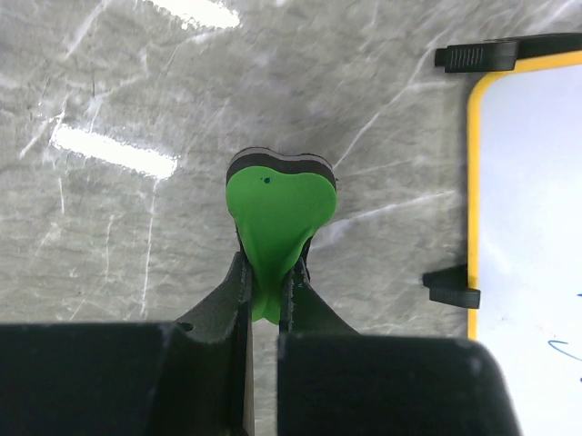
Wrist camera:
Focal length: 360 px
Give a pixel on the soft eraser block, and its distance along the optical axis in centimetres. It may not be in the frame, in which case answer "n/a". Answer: column 277, row 204, 11.7 cm
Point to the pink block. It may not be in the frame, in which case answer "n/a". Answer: n/a
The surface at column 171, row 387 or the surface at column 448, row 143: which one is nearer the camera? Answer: The surface at column 171, row 387
